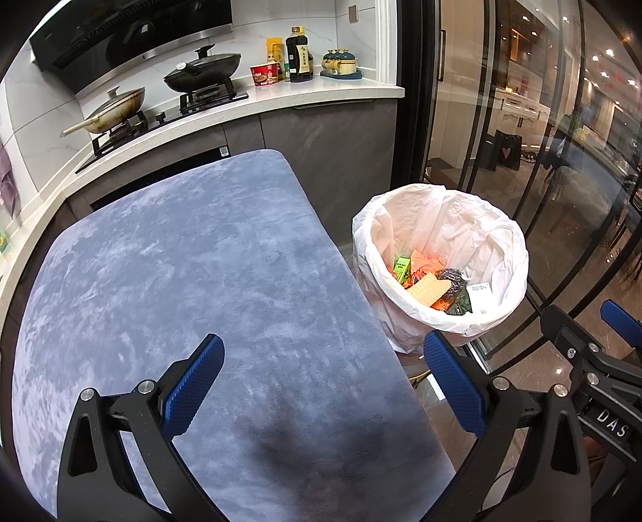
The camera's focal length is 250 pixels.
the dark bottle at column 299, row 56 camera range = 745 mm
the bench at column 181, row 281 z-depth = 263 mm
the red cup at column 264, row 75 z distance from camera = 830 mm
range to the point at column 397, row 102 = 754 mm
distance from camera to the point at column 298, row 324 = 228 mm
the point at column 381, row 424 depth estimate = 163 mm
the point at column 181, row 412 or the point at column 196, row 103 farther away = The point at column 196, row 103
